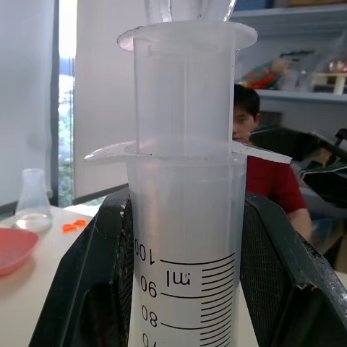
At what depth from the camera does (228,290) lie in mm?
83

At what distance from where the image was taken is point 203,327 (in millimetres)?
82

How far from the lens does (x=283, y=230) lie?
71 millimetres

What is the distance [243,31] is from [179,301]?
0.252 ft

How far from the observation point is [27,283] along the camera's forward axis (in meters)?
0.46

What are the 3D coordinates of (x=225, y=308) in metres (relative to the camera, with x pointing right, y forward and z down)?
(0.015, 0.084, 0.040)

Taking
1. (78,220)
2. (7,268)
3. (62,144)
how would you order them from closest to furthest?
1. (7,268)
2. (78,220)
3. (62,144)

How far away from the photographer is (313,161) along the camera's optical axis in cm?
25.5

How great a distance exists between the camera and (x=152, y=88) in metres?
0.08

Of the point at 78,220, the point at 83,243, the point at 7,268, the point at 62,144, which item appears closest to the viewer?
the point at 83,243

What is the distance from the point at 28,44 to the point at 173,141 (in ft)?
3.02

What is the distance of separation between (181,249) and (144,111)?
0.132 ft

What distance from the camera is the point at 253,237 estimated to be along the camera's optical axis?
78 millimetres

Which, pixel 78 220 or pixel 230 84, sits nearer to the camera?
pixel 230 84

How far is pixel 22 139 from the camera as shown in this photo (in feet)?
2.77

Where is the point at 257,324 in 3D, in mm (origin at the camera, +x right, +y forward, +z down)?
(22, 75, 40)

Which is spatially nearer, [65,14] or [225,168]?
[225,168]

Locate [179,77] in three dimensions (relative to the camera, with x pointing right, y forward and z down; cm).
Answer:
(0.2, 7.5, -2.5)

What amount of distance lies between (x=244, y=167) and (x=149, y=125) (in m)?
0.03

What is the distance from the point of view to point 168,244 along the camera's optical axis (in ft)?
0.26

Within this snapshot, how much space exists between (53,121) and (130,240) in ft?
3.17

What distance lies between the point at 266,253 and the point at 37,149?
0.96 meters
